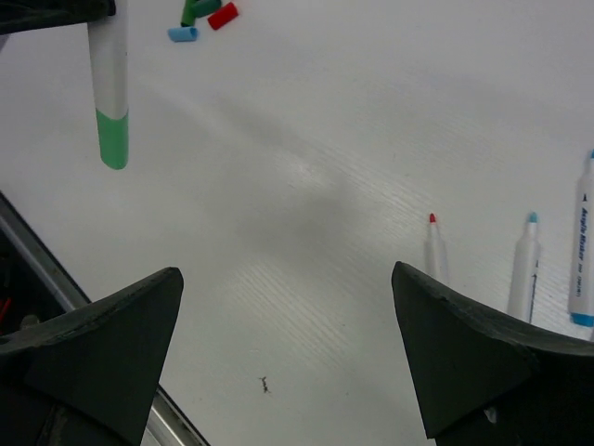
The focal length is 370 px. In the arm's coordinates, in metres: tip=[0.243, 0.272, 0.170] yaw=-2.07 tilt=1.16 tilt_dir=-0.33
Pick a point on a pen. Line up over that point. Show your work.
Pen: at (109, 83)
Spot straight below the gripper: (361, 295)
Error right in the image ≈ -0.047 m
Error up in the image ≈ 0.067 m
Image right, in the arm's axes = (cos(yaw), sin(yaw)) = (cos(-2.07), sin(-2.07)) = (-0.479, -0.878)
Image up, in the arm's axes = (-sin(yaw), cos(yaw)) = (0.878, -0.479)
Move = error right × image right + error up × image up = -0.047 × (-0.479, -0.878) + 0.067 × (0.878, -0.479) = (0.081, 0.009) m
New position = tip + move = (0.243, 0.272) + (0.081, 0.009) = (0.324, 0.281) m
Length of the move = √(0.081² + 0.009²) = 0.081 m
Lined up before the move (within 0.02 m)? 0.081 ≥ 0.02, so no
